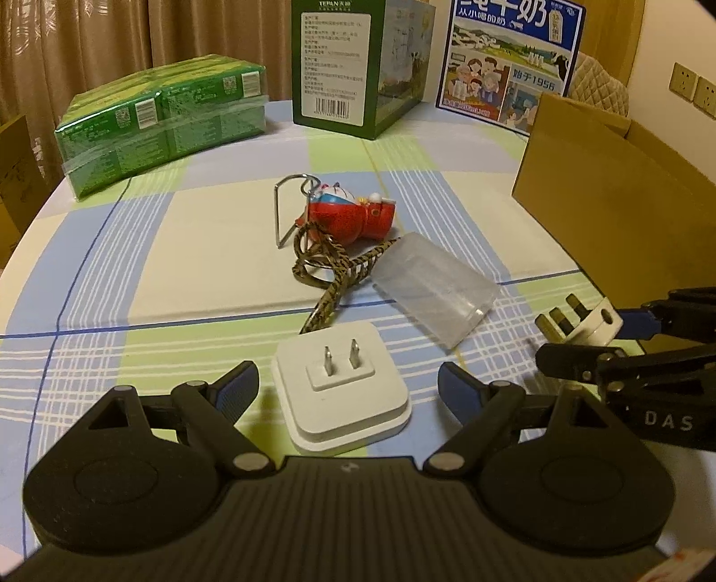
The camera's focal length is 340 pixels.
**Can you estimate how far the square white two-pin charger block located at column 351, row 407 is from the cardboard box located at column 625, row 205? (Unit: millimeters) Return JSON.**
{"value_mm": 259}

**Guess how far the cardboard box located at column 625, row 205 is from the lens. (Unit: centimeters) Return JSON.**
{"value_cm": 19.7}

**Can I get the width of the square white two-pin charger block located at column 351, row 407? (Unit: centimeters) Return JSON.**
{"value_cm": 6.0}

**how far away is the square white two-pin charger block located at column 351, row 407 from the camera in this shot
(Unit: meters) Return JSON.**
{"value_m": 0.145}

